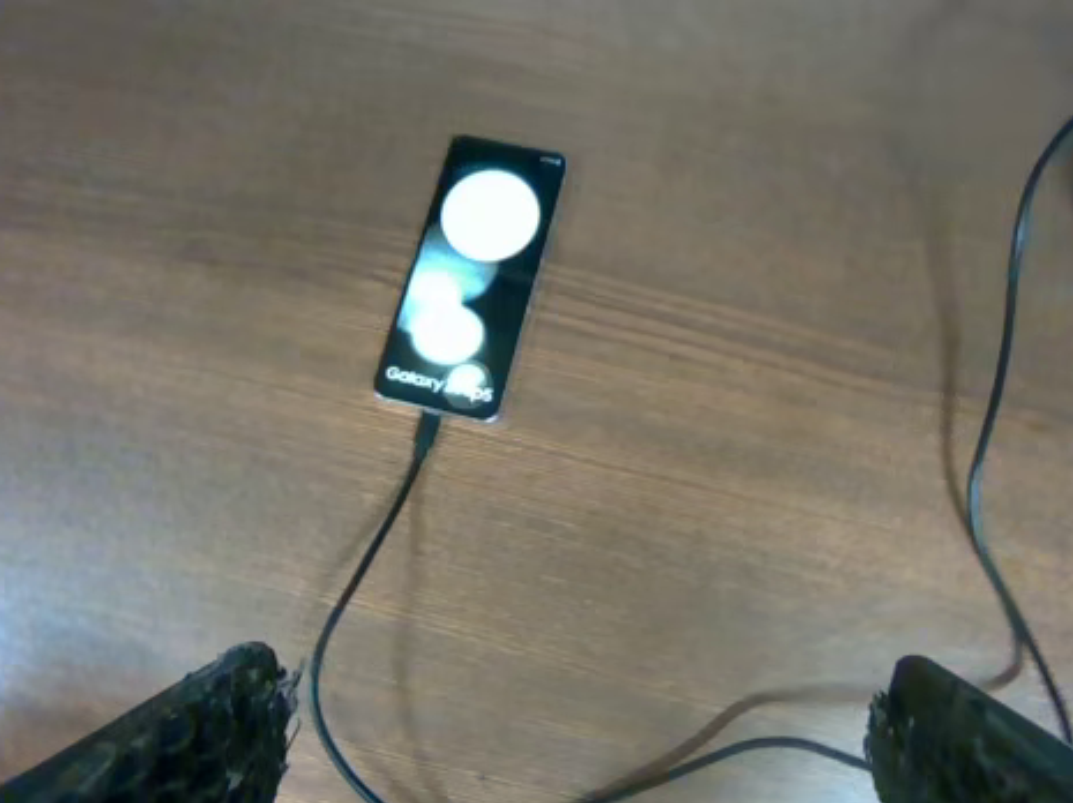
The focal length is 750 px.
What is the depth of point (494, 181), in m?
0.439
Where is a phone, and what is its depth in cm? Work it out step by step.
Location: (490, 218)
Endpoints: (415, 260), (531, 292)
Span in the image = sqrt((531 - 415)**2 + (292 - 260)**2) = 120 px
True span ~ 6.9 cm
Depth = focal length * true span / span in the image = 750 * 6.9 / 120 = 43.1 cm
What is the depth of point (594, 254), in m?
0.432
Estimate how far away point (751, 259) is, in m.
0.430
